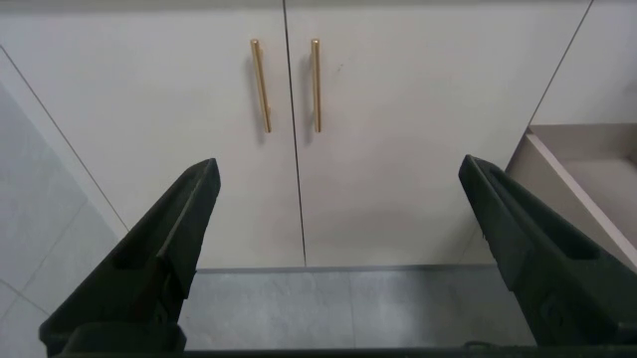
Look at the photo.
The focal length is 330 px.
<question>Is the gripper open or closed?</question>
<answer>It is open.</answer>
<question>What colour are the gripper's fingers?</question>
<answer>The gripper's fingers are black.</answer>
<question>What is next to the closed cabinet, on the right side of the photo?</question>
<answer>An open drawer is to the right of the closed cabinet.</answer>
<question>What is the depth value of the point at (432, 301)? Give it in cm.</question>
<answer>88.7 cm.</answer>
